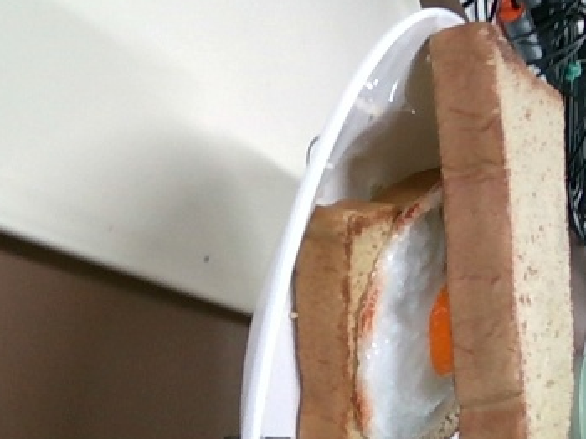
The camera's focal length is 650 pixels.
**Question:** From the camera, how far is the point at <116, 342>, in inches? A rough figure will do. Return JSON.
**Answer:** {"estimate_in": 9}

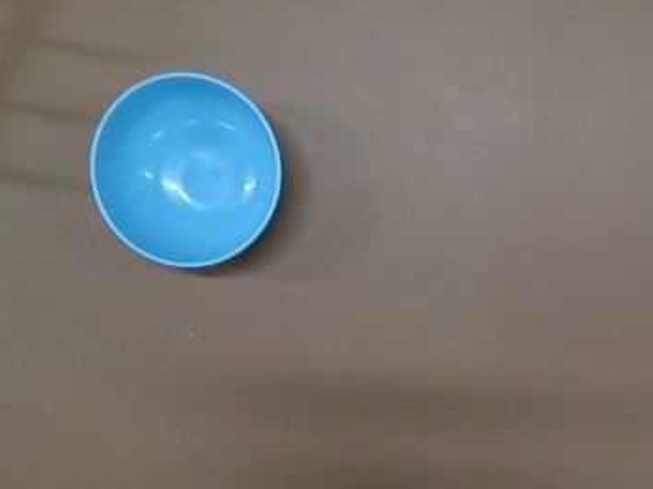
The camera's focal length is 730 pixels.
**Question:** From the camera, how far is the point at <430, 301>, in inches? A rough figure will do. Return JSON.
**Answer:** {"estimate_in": 22}

